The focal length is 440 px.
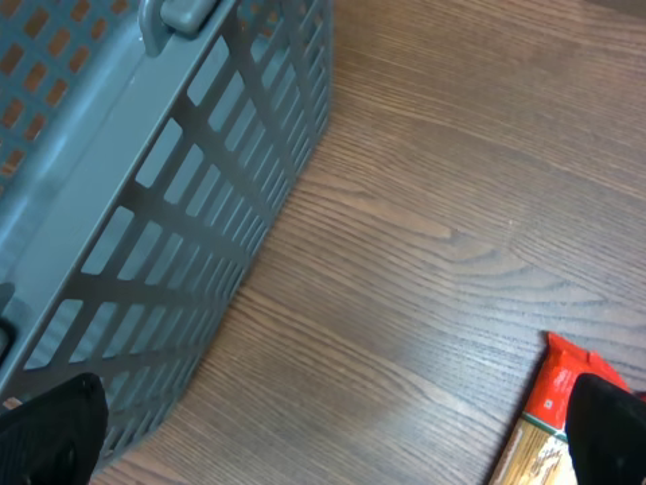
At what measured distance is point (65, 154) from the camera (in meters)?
0.396

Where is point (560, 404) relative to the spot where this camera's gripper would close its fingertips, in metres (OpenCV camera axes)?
(0.047, -0.001, -0.009)

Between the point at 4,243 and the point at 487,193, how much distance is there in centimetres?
42.3

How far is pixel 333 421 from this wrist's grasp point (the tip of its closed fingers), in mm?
282

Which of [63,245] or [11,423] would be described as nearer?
[11,423]

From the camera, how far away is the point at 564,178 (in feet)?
1.211

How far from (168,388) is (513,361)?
265mm

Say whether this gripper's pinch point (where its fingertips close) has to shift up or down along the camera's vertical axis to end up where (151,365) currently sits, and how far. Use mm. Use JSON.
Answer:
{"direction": "down", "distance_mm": 38}

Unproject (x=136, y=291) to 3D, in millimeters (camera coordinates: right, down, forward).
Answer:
(-82, 22, 194)

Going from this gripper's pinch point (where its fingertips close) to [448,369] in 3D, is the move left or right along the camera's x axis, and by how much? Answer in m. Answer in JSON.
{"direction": "right", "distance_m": 0.101}

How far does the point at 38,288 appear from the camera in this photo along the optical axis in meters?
0.130

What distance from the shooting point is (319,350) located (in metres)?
0.367

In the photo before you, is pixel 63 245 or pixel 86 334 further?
pixel 86 334

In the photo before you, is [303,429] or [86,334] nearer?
[86,334]

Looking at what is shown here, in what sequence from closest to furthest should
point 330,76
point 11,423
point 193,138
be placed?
1. point 11,423
2. point 193,138
3. point 330,76

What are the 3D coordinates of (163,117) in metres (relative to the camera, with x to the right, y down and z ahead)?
(-0.050, -0.039, 0.139)

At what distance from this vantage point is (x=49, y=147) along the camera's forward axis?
389 mm

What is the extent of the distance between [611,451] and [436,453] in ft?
0.973

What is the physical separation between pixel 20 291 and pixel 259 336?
0.256 m

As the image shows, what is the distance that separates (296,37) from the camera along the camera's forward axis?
223mm

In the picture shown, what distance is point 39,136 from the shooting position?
1.237 ft

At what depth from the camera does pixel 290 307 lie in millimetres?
377

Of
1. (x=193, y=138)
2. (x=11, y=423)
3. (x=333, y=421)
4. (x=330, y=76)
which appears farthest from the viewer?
(x=333, y=421)

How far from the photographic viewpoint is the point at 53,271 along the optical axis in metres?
0.131

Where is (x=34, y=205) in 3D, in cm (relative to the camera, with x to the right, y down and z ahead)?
(-25.6, -3.3, 39.0)

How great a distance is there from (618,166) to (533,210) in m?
0.082

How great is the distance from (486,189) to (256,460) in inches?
11.74
